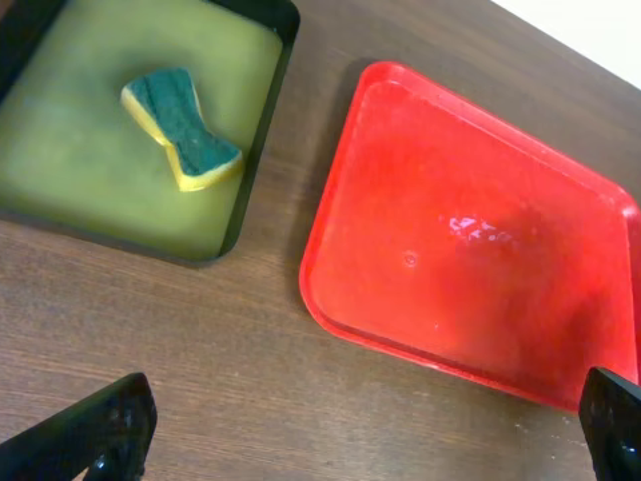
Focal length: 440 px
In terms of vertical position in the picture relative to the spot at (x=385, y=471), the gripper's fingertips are further up.
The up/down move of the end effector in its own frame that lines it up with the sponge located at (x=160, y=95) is 27 millimeters up.
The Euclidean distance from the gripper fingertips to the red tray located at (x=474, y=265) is 354 millimeters.
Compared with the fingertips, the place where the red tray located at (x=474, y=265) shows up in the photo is higher.
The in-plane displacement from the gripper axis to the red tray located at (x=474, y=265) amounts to 103 millimeters right and 140 millimeters down.
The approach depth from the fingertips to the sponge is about 272 millimeters.
